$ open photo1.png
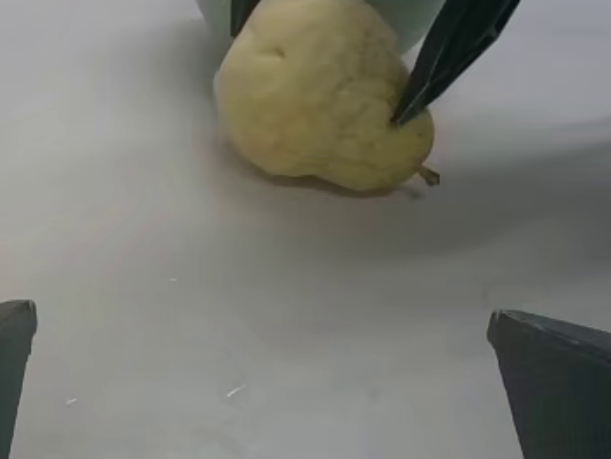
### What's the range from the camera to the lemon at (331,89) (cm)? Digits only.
24.8

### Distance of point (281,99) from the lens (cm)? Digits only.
24.9

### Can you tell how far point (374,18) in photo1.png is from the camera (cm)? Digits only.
25.9

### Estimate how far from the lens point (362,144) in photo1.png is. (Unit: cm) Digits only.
25.7

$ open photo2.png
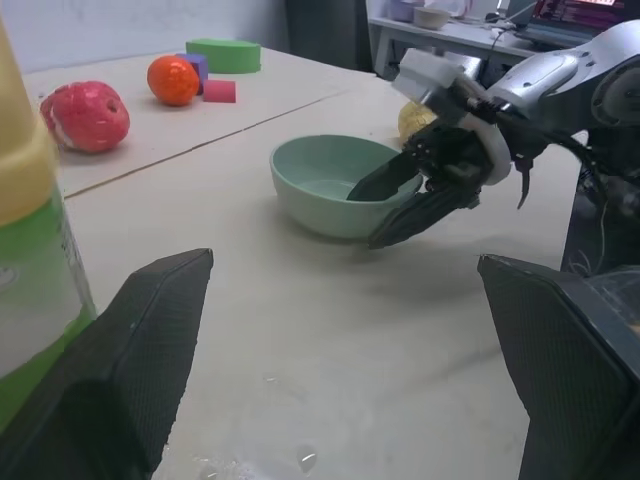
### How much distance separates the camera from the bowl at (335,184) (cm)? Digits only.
37.4

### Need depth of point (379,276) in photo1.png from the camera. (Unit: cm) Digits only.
24.9

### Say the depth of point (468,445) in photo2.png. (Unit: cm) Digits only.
20.6

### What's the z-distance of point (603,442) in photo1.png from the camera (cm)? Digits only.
7.6

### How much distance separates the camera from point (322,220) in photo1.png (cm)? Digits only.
26.8

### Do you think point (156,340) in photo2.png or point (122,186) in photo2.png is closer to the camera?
point (156,340) in photo2.png

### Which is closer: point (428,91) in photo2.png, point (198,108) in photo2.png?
point (428,91) in photo2.png

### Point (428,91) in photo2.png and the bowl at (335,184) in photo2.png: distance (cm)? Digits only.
14.8

